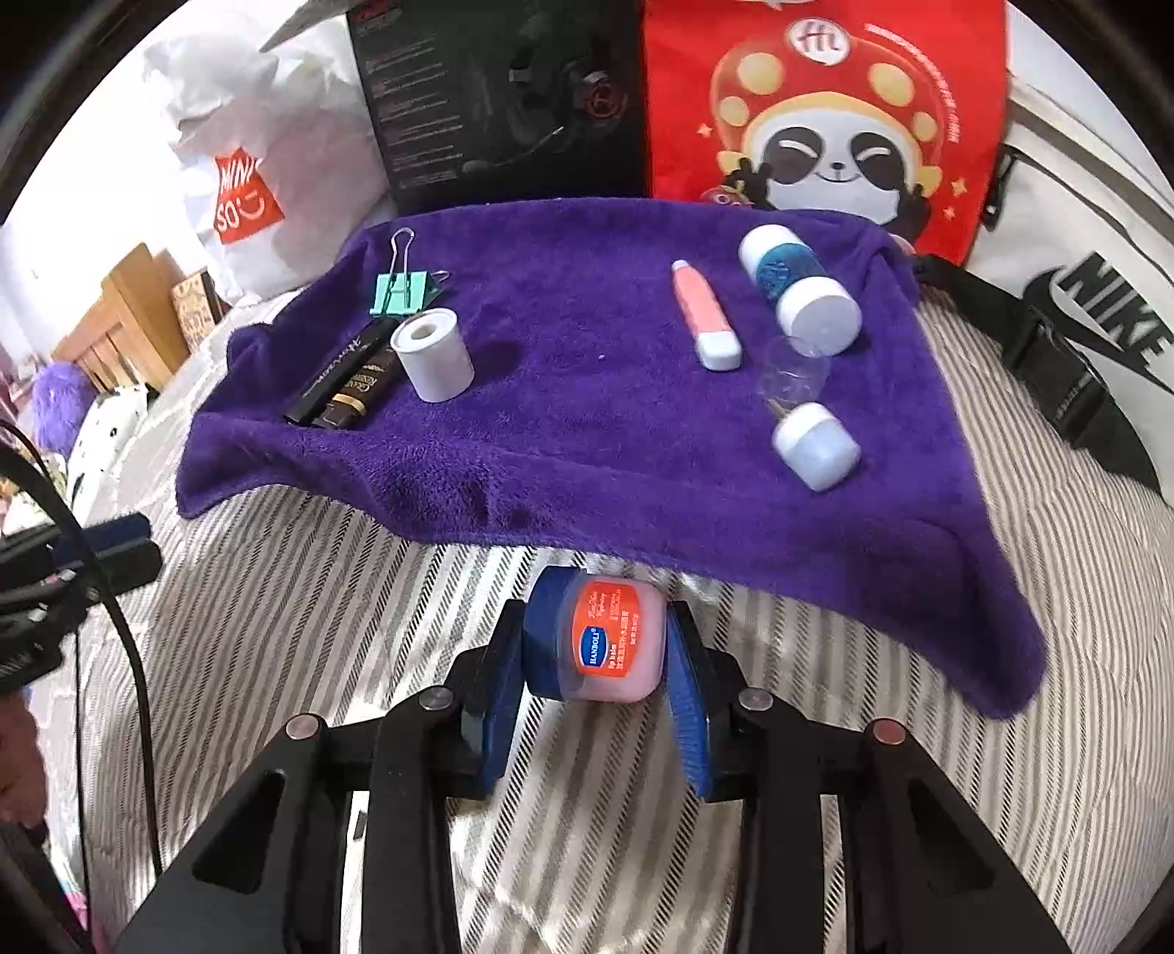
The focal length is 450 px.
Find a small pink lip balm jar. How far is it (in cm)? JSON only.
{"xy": [593, 634], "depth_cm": 10.5}
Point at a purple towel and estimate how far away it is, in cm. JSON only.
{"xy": [593, 432], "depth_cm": 16.5}
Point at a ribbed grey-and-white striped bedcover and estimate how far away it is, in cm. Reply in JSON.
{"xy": [283, 604], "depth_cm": 14.2}
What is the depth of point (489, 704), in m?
0.076
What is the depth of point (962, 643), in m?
0.095
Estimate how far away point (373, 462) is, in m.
0.127
